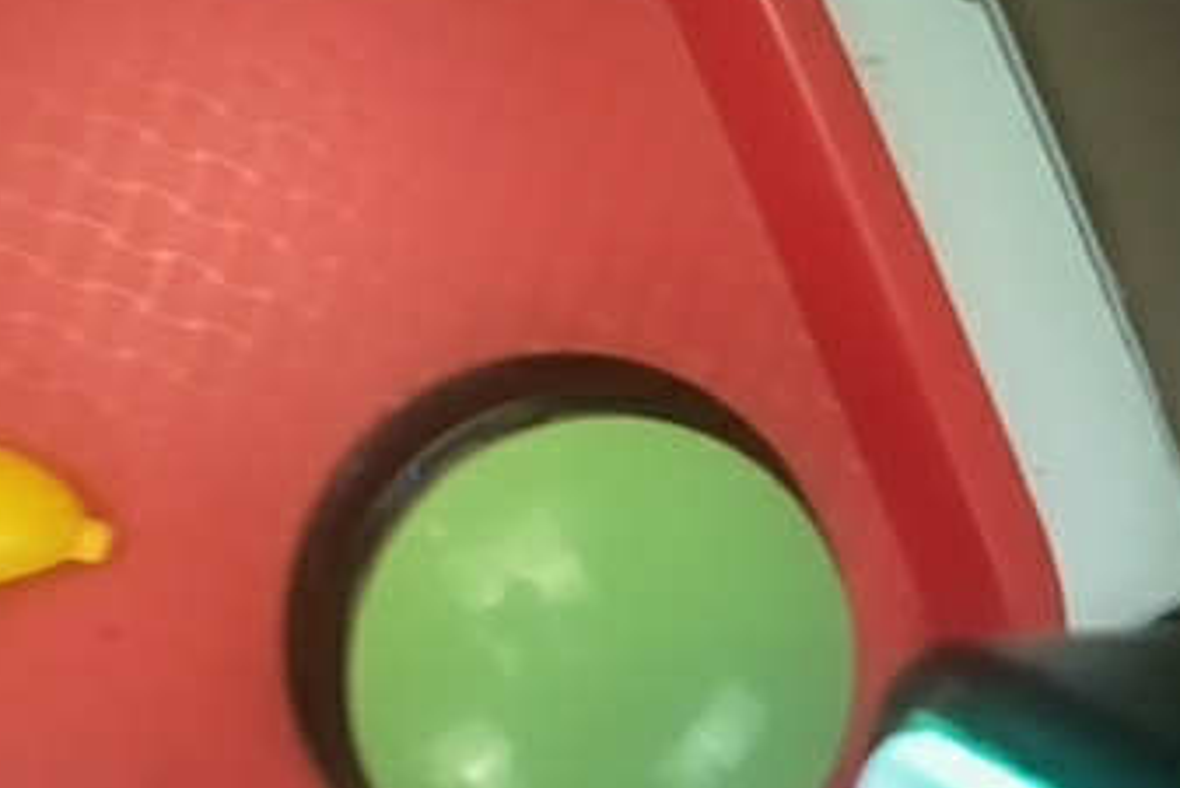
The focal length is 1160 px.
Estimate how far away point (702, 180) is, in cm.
18.9
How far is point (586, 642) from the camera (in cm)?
15.1
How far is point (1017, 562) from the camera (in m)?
0.179
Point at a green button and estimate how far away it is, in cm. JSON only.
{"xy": [600, 639], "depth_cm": 15.2}
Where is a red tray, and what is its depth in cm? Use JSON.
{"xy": [166, 8], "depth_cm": 17.5}
